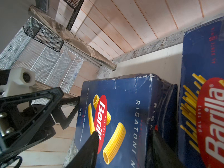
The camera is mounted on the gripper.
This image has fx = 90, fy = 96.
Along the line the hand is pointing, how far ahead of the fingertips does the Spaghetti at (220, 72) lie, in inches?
1.1 in
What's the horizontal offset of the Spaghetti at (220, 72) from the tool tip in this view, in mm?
104 mm to the right
